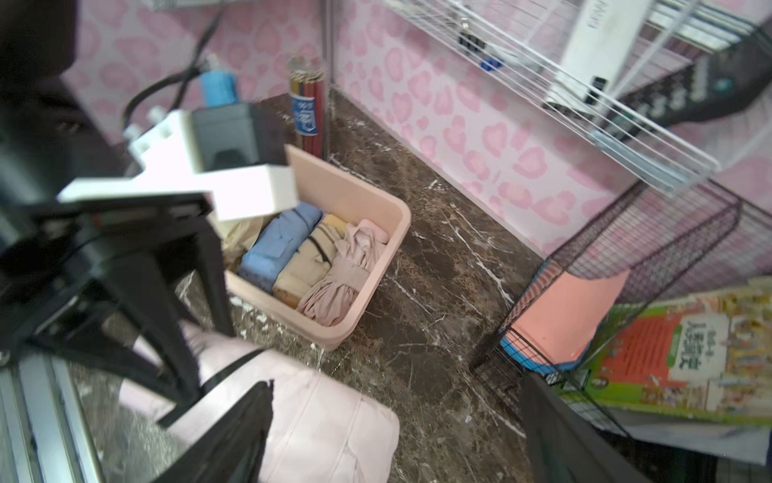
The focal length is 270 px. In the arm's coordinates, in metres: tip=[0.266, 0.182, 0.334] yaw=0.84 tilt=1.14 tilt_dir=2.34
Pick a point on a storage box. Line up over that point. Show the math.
Storage box: pixel (381, 272)
Where the gripper would land: (371, 426)
Gap right in the image ≈ 0.019 m
Gap up in the image ≈ 0.158 m
Image right, in the arm's axes = (cos(yaw), sin(yaw)) = (cos(0.84), sin(0.84)) = (0.667, 0.745)
Image up, in the arm's axes = (-sin(yaw), cos(yaw)) = (-0.745, 0.667)
Move = gap right × image right + gap up × image up = 0.019 × (0.667, 0.745) + 0.158 × (-0.745, 0.667) = (-0.105, 0.120) m
Goal = tip + move = (0.266, 0.182) + (-0.105, 0.120) = (0.161, 0.302) m
Length of the move = √((-0.105)² + 0.120²) = 0.159 m
Lined up before moving (within 0.02 m)? 0.159 ≥ 0.02, so no
